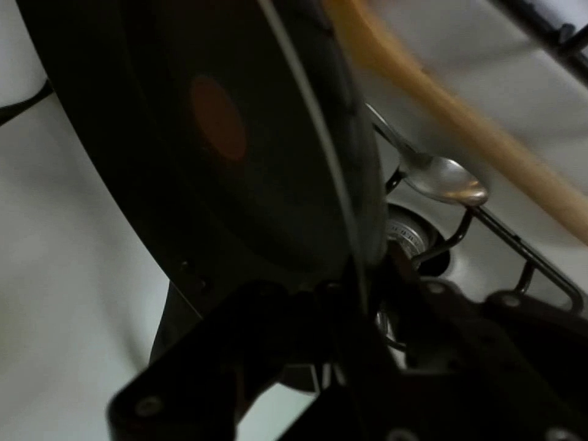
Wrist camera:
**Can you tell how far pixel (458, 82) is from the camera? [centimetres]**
24.5 centimeters.

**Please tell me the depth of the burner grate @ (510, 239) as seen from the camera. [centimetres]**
30.3 centimeters.

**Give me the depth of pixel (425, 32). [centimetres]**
23.6 centimeters.

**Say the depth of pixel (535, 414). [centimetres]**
7.6 centimeters.

